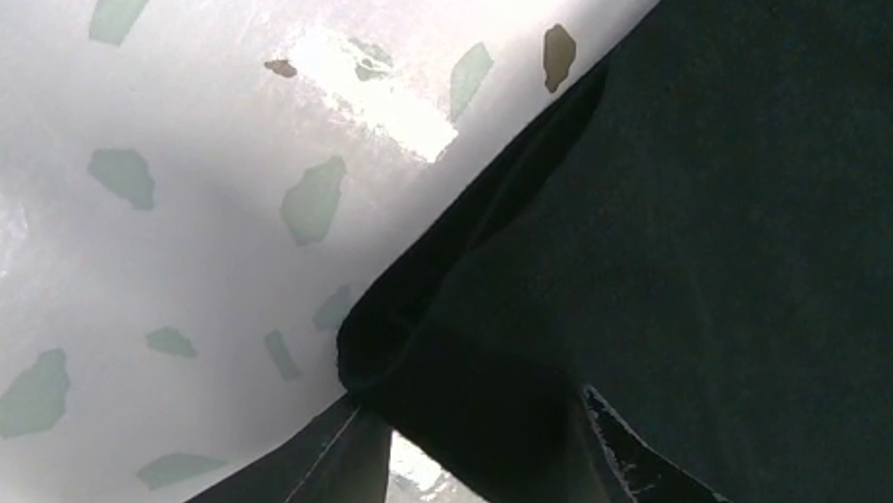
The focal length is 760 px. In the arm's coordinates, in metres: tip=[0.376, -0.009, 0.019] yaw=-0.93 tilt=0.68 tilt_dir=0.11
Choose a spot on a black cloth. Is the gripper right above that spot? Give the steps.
Black cloth: at (816, 225)
Going straight down, the gripper lands at: (464, 387)
Gap right in the picture ~ 0.089 m
Gap up in the picture ~ 0.027 m
Picture right, in the arm's axes = (cos(yaw), sin(yaw)) = (cos(-0.93), sin(-0.93)) = (0.598, -0.802)
Picture up, in the arm's axes = (-sin(yaw), cos(yaw)) = (0.802, 0.598)
Move = gap right * picture right + gap up * picture up = 0.089 * (0.598, -0.802) + 0.027 * (0.802, 0.598) = (0.075, -0.055) m
Goal = tip + move = (0.376, -0.009) + (0.075, -0.055) = (0.451, -0.064) m
Distance to move = sqrt(0.075**2 + (-0.055)**2) = 0.093 m
Lined up (within 0.02 m)? 0.093 >= 0.02, so no
